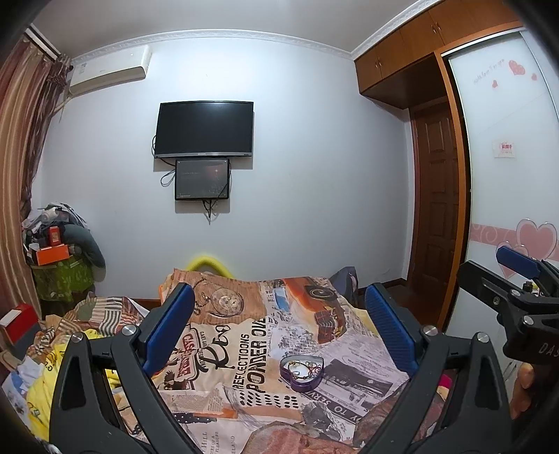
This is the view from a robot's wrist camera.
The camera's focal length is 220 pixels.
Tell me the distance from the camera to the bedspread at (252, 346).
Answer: Roughly 0.50 meters
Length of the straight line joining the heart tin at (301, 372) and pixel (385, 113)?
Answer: Roughly 2.38 meters
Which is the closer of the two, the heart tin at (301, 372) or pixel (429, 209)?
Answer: The heart tin at (301, 372)
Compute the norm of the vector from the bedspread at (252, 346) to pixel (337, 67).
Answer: Roughly 2.32 meters
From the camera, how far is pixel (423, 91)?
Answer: Roughly 1.37 meters
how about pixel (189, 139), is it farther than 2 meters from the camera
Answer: Nope
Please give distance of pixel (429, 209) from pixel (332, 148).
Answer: Roughly 1.17 meters
